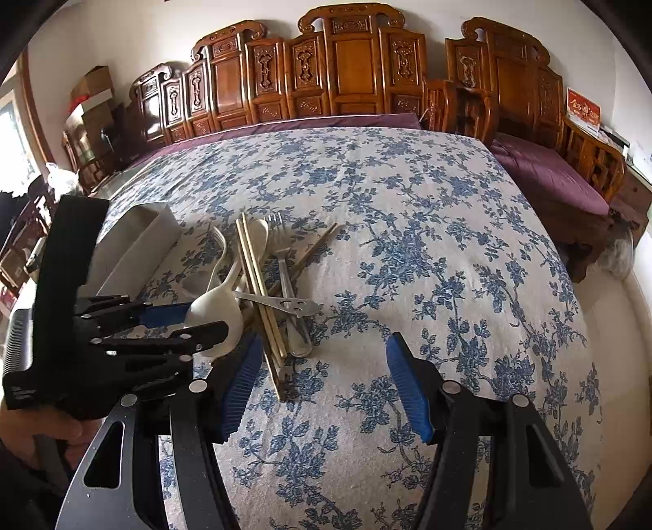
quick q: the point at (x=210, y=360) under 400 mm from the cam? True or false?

true

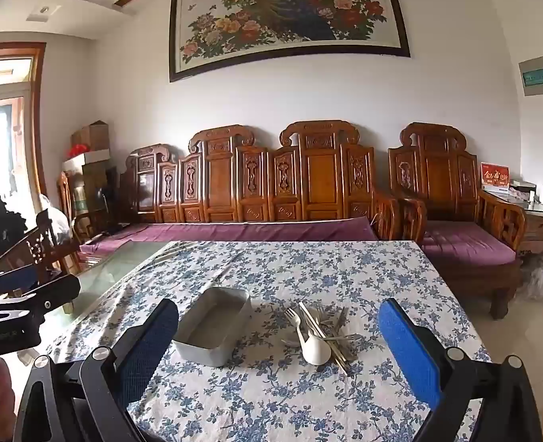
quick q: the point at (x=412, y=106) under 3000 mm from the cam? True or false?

true

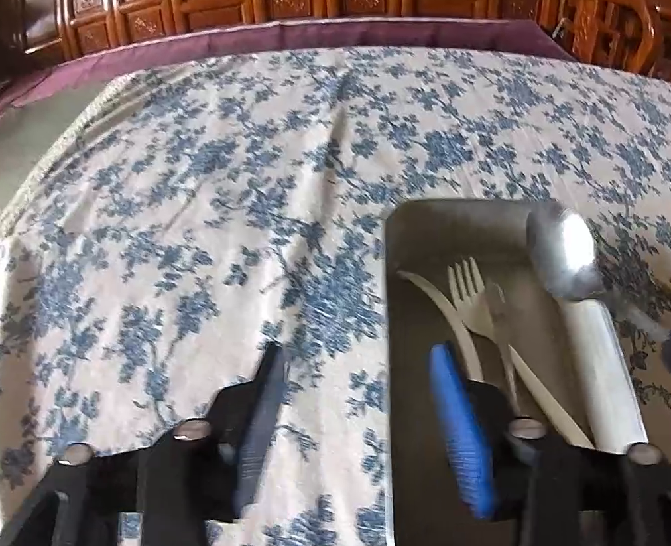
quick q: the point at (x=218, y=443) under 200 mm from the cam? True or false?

true

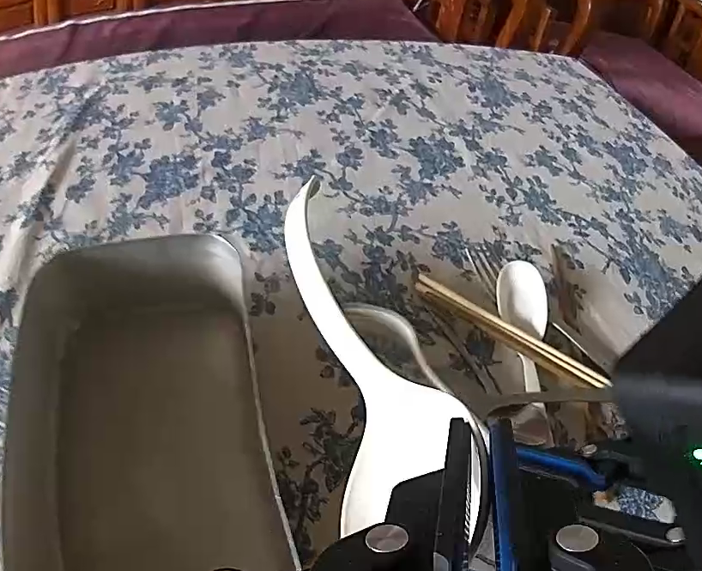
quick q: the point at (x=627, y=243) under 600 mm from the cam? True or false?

true

